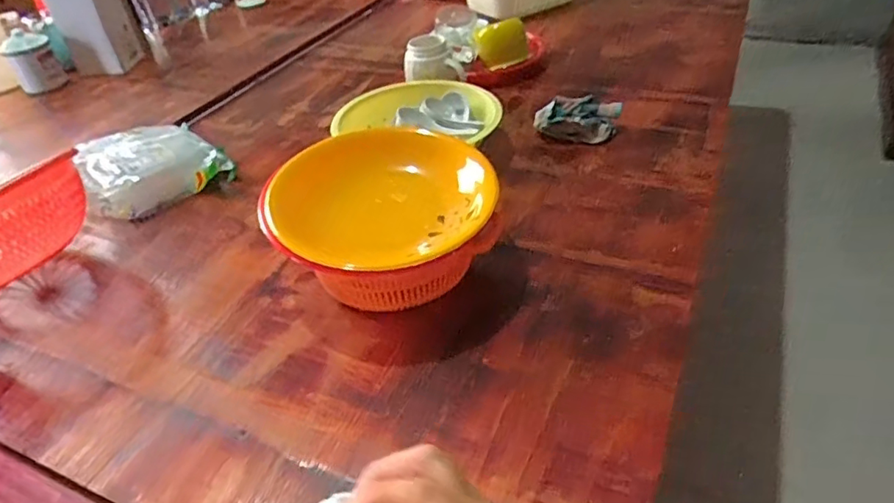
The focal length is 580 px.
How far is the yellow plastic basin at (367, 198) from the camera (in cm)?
63.5
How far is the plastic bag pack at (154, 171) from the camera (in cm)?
90.8
